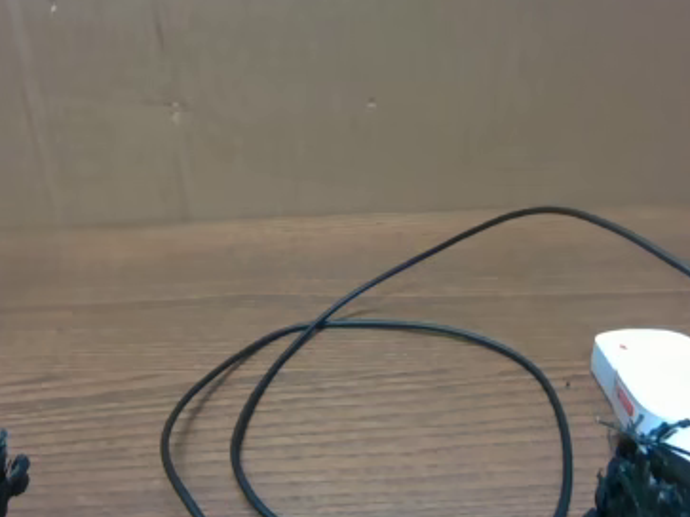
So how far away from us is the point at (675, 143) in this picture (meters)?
0.605m

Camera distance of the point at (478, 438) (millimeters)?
355mm

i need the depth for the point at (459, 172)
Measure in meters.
0.620m

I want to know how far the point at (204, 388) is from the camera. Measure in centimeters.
40.1cm

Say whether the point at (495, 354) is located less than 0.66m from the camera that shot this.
yep

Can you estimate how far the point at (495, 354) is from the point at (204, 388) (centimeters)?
19.4cm

